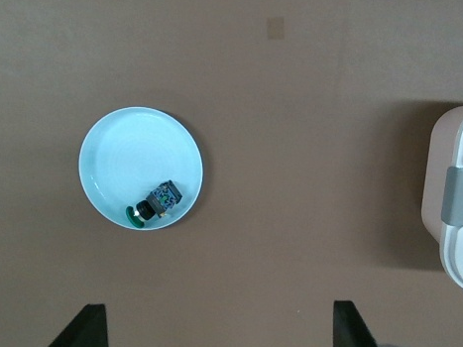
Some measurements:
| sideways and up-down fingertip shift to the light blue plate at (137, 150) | Left: 0.154 meters, up: 0.048 meters. |
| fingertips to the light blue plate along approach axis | 0.415 meters. |
